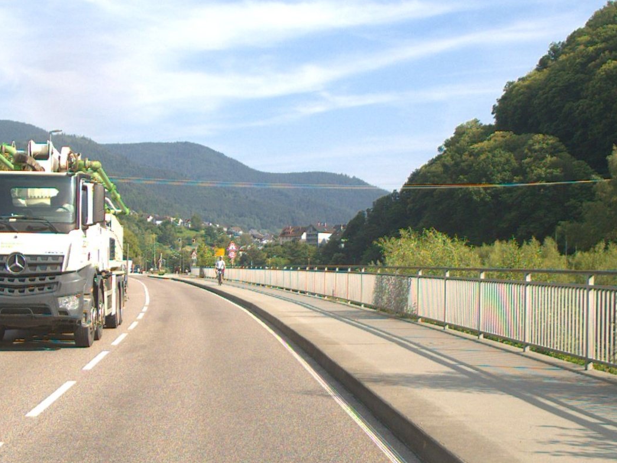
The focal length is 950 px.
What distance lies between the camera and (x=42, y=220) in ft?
56.3

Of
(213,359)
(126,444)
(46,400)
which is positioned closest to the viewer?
(126,444)

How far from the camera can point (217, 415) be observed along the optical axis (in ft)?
32.4

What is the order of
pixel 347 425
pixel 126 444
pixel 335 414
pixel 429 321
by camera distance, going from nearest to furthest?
pixel 126 444, pixel 347 425, pixel 335 414, pixel 429 321

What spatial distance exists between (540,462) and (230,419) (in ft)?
12.1

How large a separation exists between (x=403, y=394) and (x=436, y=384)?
99 cm

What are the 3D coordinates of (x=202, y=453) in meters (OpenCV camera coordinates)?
(-0.87, 1.74, 7.75)

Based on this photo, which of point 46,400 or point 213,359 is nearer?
point 46,400

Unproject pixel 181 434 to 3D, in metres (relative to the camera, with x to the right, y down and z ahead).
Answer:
(-1.18, 1.79, 8.73)

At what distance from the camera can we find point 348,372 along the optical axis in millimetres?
12313

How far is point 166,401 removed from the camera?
10.7 metres

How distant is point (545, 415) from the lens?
8.66 m

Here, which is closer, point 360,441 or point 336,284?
point 360,441

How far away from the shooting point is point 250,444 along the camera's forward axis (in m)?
8.13

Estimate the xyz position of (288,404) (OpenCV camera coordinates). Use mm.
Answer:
(-226, 1852, 10721)

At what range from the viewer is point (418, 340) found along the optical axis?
54.6 feet

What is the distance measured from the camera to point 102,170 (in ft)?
65.9

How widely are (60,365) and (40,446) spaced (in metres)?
6.97

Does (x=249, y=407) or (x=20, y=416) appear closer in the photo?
(x=20, y=416)

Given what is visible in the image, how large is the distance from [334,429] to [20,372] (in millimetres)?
6376

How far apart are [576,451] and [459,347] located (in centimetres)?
832

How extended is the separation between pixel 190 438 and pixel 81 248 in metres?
9.47

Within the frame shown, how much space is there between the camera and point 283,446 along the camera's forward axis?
8138 mm
